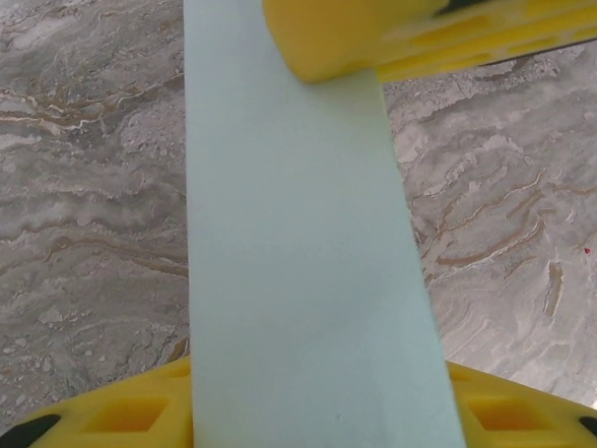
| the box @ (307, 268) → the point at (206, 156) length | 0.028 m |
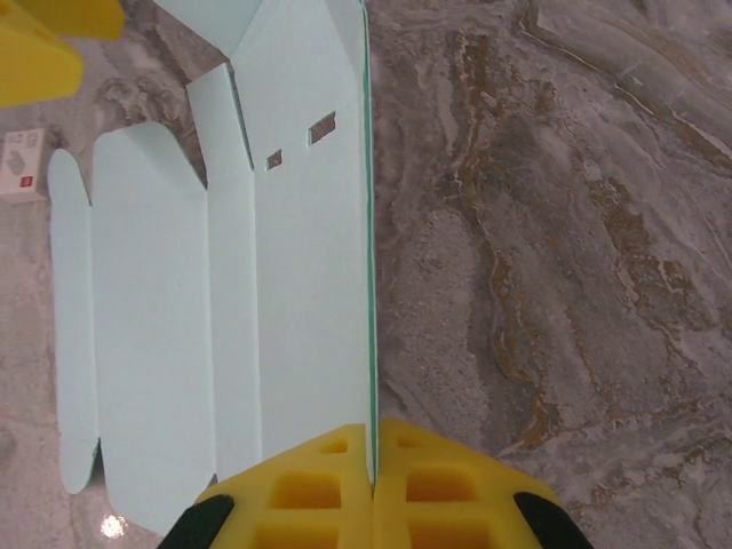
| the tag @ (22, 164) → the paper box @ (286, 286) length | 0.304 m |
